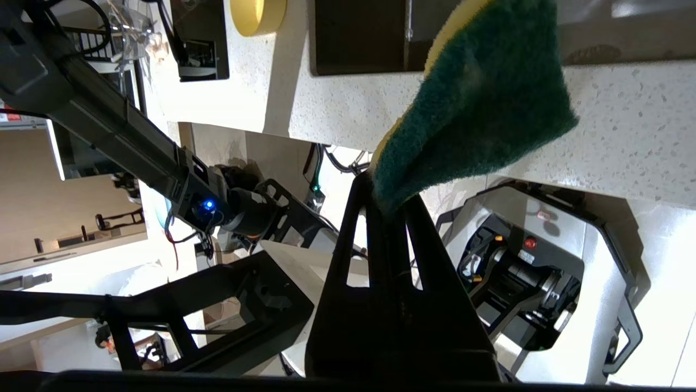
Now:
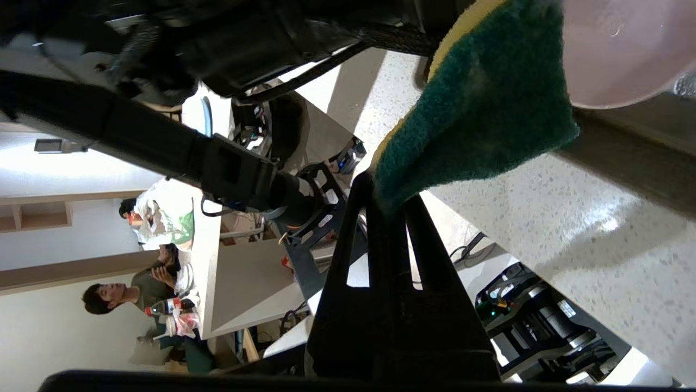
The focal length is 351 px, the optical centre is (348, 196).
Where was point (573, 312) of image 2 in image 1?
[532, 257]
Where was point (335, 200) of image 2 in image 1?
[286, 202]
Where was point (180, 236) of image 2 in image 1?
hidden
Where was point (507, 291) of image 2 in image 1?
[477, 265]
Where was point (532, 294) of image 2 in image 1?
[497, 258]
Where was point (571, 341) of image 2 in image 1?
[542, 286]
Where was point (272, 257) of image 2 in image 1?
hidden
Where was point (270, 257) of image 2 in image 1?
hidden
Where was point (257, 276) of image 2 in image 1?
hidden
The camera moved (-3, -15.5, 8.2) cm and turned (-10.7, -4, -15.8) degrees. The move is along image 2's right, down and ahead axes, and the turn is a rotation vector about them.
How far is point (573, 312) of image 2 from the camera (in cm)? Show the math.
Match in image 1: (532, 257)
Lens distortion: small
With the camera's turn undone = (532, 257) rotated by (10.7, 4, 15.8) degrees = (543, 244)
Shift in y = 244 − 312 = -68 px
Pixels from centre = 244 − 196 = 48 px
Depth = (focal length × move down − pixels from centre × move ahead) / shift = (351 × (-15.5) − 48 × 8.2) / (-68) = (-5440.5 − 393.6) / (-68) = -5834.1 / (-68) = 85.8 cm
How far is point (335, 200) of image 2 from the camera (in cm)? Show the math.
Match in image 1: (286, 202)
Lens distortion: small
With the camera's turn undone = (286, 202) rotated by (10.7, 4, 15.8) degrees = (320, 123)
Shift in y = 123 − 200 = -77 px
Pixels from centre = 123 − 196 = -73 px
Depth = (focal length × move down − pixels from centre × move ahead) / shift = (351 × (-15.5) − (-73) × 8.2) / (-77) = (-5440.5 − (-598.6)) / (-77) = -4841.9 / (-77) = 62.9 cm
